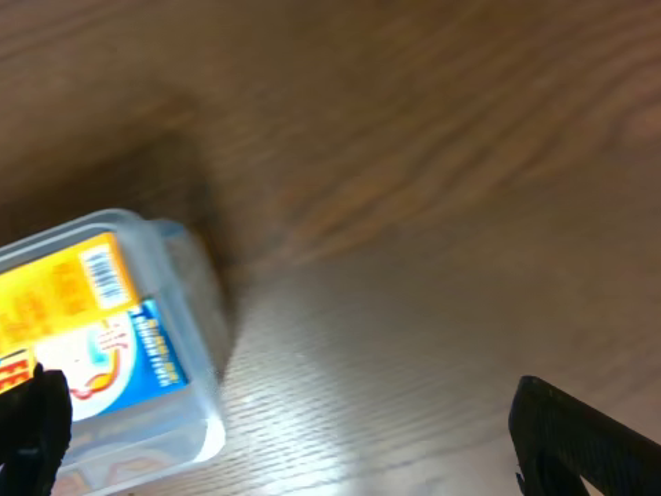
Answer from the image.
> Do you need to move left to be aligned with the container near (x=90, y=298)?
a. Yes
b. No
a
> Suppose you drive the end effector forward by 200 mm. Would you still come up short of the container?
a. Yes
b. No
b
